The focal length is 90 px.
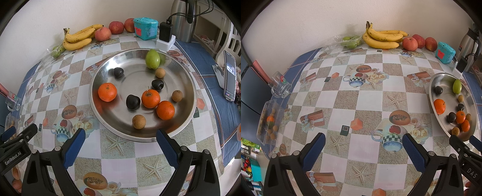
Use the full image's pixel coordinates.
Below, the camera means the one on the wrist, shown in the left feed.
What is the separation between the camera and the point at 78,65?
0.929 feet

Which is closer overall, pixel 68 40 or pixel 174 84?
pixel 174 84

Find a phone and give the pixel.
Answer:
(229, 75)

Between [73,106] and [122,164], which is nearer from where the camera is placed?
[122,164]

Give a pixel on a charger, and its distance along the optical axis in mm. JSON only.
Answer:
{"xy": [165, 32], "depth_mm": 201}

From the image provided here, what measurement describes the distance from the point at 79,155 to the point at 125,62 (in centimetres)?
25.5

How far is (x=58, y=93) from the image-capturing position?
9.84 inches

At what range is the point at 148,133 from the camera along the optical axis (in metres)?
0.150

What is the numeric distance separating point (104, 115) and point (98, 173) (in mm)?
119

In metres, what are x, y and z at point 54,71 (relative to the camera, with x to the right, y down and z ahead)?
(-0.286, -0.140, 0.311)

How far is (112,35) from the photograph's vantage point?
0.353 meters

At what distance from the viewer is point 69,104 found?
8.76 inches

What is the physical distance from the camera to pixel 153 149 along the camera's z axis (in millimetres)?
148

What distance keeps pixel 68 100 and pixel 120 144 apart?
0.180 metres

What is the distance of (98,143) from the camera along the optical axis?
16.9 centimetres

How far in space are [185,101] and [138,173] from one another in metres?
0.174

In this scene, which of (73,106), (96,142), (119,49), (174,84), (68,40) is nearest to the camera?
(96,142)

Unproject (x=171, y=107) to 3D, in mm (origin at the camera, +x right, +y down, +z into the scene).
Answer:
(90, 6, 146)

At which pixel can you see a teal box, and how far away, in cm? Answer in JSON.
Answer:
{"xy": [145, 28], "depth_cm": 24.1}

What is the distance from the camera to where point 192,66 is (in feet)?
0.682
